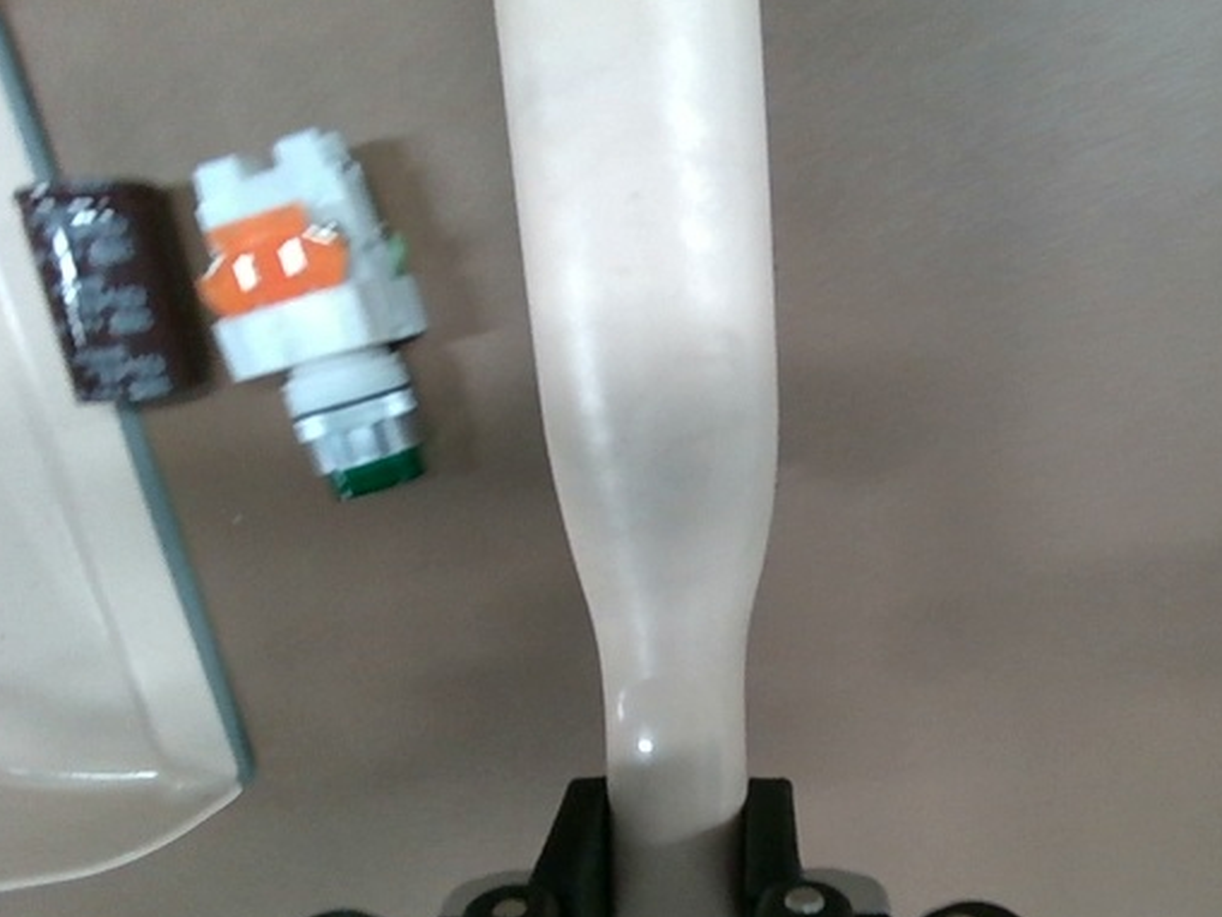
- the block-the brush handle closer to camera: the brush handle
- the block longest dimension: 56 mm
